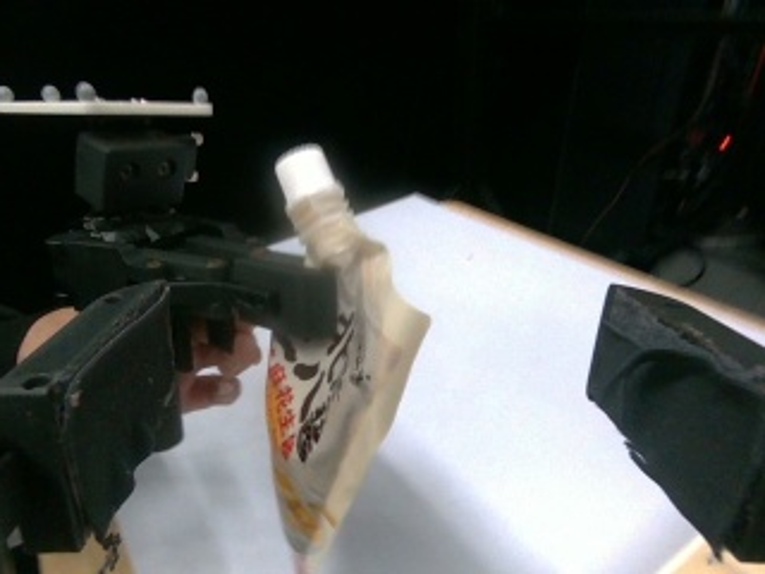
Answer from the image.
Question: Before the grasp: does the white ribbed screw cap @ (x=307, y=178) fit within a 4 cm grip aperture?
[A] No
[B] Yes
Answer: B

